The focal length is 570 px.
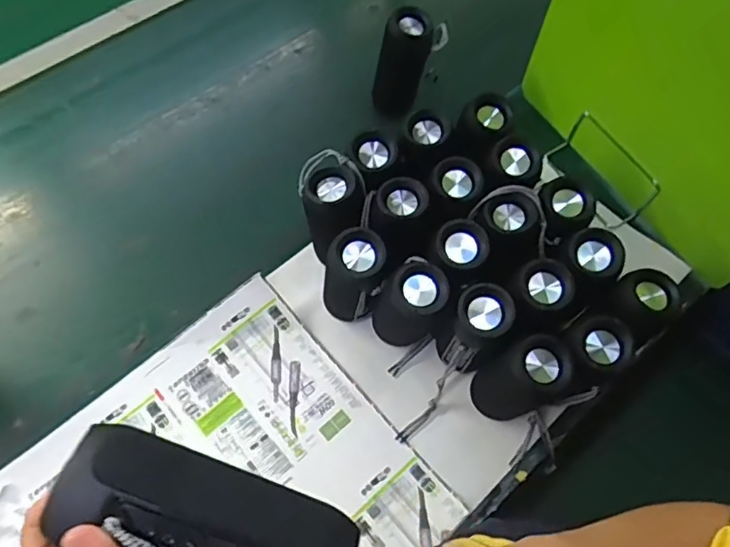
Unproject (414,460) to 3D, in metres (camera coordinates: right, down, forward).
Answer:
(0.055, 0.210, 0.640)

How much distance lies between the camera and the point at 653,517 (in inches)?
13.44

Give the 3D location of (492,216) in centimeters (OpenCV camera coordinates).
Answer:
(14.1, -6.3, 63.0)

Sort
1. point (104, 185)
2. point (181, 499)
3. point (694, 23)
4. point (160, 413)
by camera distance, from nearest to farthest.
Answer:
1. point (181, 499)
2. point (694, 23)
3. point (160, 413)
4. point (104, 185)

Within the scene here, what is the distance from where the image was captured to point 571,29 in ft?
2.49

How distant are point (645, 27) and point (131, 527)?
26.76 inches

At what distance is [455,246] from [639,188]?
33.5 cm

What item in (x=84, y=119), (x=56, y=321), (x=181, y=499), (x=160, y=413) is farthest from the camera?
(x=84, y=119)

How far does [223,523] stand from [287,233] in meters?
0.49

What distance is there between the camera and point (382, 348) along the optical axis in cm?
69.2

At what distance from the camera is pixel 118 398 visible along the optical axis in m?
0.65

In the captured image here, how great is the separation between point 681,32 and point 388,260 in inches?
14.69

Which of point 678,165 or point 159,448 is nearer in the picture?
point 159,448

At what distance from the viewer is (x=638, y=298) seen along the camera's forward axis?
1.900ft

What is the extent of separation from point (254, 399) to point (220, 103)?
47.9 centimetres

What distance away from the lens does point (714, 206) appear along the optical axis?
69.1 cm

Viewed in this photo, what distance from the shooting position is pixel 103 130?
850 millimetres

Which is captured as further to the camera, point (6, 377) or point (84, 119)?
point (84, 119)

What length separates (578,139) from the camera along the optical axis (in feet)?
2.75

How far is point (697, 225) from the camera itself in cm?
72.9

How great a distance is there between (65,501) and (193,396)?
1.298 ft

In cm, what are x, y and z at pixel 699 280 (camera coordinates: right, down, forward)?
(44.8, 0.9, 77.1)

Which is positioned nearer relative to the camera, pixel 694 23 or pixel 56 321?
pixel 694 23
